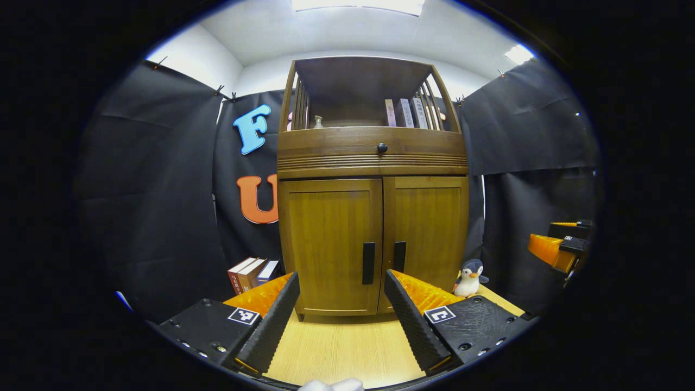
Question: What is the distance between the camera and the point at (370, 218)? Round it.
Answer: 43 centimetres

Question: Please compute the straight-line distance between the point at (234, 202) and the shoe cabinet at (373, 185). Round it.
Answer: 80 centimetres

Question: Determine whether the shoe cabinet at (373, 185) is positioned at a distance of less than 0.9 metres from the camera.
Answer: yep

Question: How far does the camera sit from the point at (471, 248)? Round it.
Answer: 95 centimetres

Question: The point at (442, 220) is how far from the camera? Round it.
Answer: 43 centimetres

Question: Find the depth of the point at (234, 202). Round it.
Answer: 83 centimetres

